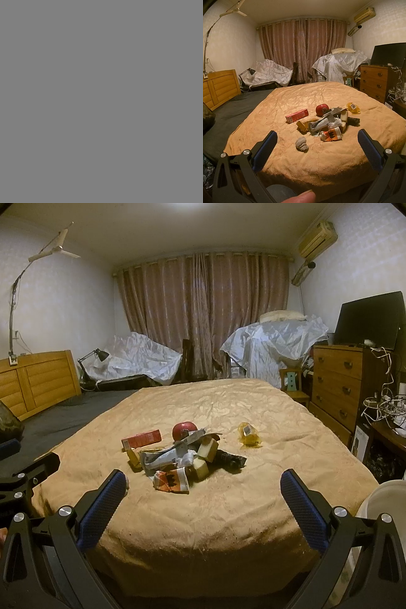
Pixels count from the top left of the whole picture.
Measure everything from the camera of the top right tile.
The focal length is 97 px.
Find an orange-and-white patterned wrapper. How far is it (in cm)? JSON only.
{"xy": [331, 135], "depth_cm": 38.2}
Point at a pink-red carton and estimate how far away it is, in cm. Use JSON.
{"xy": [297, 116], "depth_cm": 52.4}
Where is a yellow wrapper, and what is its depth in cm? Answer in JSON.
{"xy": [353, 108], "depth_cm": 54.3}
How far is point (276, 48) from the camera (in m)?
2.175
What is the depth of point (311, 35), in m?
2.178
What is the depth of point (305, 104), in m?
0.747
